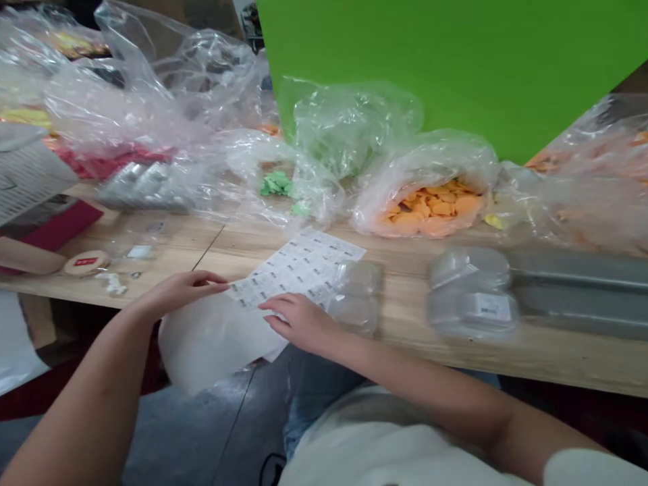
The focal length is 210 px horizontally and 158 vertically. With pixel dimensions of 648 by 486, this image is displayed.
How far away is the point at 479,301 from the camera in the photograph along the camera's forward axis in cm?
27.9

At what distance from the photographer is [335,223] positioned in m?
0.517

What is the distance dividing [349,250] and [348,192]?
22.0 centimetres

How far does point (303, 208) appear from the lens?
0.491 meters

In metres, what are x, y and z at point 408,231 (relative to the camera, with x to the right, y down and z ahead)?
(0.199, -0.036, 0.499)

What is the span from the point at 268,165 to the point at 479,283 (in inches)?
24.33

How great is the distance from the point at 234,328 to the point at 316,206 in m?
0.350

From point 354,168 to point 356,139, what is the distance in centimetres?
8.1

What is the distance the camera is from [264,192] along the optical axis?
0.580 metres

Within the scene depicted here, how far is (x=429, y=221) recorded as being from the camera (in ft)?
1.606

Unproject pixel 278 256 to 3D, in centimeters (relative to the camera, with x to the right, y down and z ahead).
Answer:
(-10.2, 3.8, 46.9)

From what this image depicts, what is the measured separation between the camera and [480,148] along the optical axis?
367 mm

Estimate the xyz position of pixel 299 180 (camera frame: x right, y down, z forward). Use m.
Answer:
(-0.058, -0.193, 0.493)

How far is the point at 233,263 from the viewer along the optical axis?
45.7 centimetres

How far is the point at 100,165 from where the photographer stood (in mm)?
622

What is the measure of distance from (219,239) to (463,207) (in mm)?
586

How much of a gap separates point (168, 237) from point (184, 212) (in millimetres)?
84

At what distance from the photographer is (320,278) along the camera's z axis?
0.431 metres
